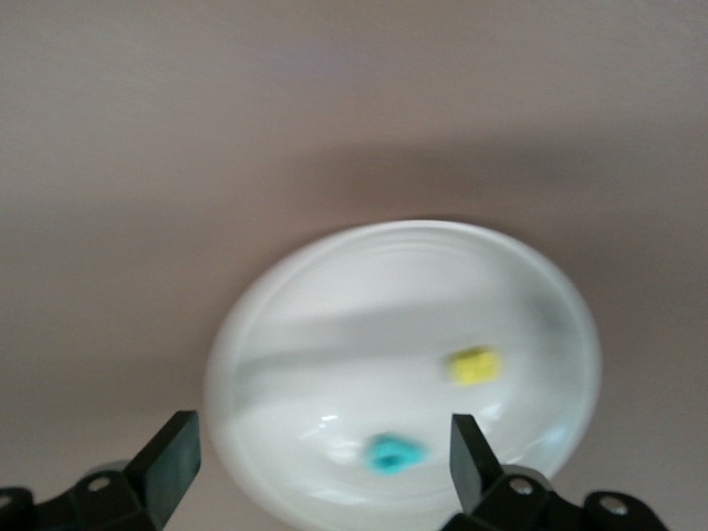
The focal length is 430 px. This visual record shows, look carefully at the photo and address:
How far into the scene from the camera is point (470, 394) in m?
0.249

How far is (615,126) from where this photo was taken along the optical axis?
0.207 meters

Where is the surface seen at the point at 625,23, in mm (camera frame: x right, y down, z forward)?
(122, -110, 192)

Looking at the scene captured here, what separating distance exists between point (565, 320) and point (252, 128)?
0.597 ft

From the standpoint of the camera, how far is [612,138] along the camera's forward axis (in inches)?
8.22

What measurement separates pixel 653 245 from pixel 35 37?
12.36 inches

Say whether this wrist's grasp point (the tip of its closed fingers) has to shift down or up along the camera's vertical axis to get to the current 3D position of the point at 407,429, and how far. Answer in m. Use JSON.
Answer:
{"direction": "down", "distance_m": 0.037}

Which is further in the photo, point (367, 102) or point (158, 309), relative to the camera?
point (158, 309)

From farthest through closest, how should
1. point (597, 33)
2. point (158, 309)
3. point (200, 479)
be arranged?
point (200, 479), point (158, 309), point (597, 33)

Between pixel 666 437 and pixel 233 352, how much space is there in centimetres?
27.4

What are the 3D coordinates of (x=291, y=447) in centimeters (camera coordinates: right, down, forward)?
(-3.8, 10.6, 25.1)

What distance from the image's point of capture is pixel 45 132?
19.7 centimetres

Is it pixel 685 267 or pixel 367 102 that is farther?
pixel 685 267

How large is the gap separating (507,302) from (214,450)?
0.638 ft

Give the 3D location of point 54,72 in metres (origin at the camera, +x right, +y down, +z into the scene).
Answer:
(-0.134, -0.087, 0.189)

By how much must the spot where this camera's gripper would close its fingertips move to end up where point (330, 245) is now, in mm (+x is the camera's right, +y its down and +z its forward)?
(-1, -70, 34)

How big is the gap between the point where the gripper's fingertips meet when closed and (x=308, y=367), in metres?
0.076

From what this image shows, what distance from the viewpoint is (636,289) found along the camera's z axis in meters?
0.236

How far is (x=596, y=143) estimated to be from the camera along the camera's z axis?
0.686 feet

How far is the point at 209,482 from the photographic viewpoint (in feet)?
0.881

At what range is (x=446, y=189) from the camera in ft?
0.700

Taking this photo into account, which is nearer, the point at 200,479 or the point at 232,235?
the point at 232,235

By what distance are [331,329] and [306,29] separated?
0.145m

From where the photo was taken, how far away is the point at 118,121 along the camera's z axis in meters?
0.196

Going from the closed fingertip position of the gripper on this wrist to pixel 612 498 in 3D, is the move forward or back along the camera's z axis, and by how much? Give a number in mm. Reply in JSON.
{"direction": "back", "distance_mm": 67}

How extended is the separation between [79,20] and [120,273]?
4.57 inches

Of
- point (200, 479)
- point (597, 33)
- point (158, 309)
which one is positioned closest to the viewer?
point (597, 33)
